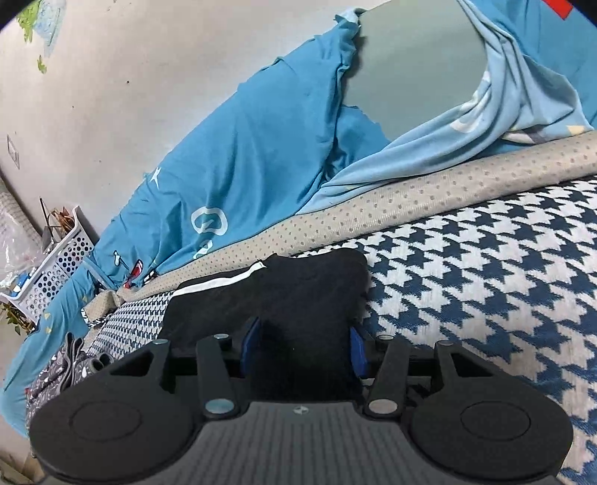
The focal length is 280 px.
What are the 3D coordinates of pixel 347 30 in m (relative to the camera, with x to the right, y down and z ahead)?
(0.039, -0.187, 0.168)

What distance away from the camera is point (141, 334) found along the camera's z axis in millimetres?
391

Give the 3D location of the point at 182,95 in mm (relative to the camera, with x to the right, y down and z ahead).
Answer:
(-181, -251, 347)

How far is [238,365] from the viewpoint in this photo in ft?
0.281

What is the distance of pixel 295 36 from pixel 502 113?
0.777 feet

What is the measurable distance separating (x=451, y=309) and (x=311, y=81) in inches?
8.25

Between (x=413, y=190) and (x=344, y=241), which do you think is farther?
(x=344, y=241)

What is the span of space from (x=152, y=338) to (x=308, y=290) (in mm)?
303

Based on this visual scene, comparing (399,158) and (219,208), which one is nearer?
(399,158)

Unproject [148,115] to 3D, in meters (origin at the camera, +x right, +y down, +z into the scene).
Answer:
(-0.269, -0.254, 0.392)

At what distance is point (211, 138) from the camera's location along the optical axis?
29.6 cm

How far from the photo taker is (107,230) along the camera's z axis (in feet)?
1.921

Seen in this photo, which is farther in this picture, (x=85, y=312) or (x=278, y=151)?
(x=85, y=312)

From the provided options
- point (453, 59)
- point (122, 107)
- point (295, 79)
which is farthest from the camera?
point (122, 107)

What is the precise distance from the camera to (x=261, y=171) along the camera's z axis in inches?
11.05

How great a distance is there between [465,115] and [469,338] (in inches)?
6.15

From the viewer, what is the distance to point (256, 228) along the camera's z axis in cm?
31.4

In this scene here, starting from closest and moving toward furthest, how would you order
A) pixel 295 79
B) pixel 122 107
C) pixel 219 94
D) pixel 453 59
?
1. pixel 453 59
2. pixel 295 79
3. pixel 219 94
4. pixel 122 107

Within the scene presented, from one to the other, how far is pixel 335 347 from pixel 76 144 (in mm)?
800

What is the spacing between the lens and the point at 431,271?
15.5 cm

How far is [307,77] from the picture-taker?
208mm

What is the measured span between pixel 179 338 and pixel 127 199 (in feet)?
1.809

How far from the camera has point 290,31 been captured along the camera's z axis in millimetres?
241
